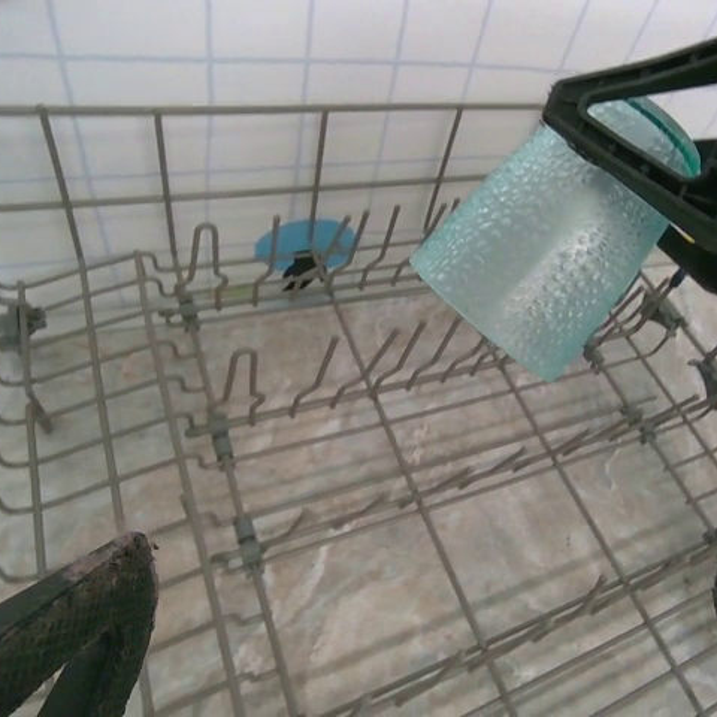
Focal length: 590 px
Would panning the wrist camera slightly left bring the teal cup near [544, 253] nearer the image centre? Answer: no
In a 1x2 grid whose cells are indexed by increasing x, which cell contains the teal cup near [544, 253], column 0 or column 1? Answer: column 1
